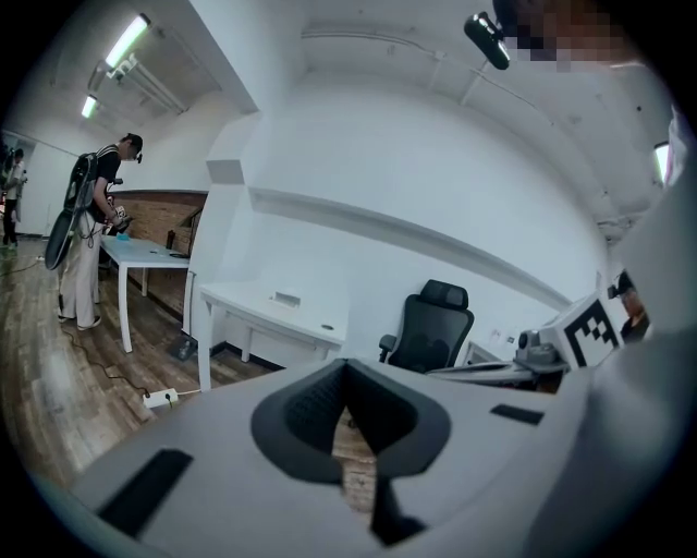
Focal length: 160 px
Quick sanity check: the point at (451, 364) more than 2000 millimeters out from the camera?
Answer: No.
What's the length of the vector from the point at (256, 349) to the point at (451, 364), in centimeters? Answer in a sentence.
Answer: From the point at (256, 349) to the point at (451, 364) it is 162.7 centimeters.
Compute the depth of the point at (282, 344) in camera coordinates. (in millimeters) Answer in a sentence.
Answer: The estimated depth of the point at (282, 344) from the camera is 1305 millimeters.
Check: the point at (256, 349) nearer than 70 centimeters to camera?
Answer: No.
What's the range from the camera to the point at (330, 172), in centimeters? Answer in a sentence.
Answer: From the viewpoint of this photo, the point at (330, 172) is 109.0 centimeters away.
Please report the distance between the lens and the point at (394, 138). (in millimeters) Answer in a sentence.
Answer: Along the camera's viewing axis, the point at (394, 138) is 1066 millimeters out.
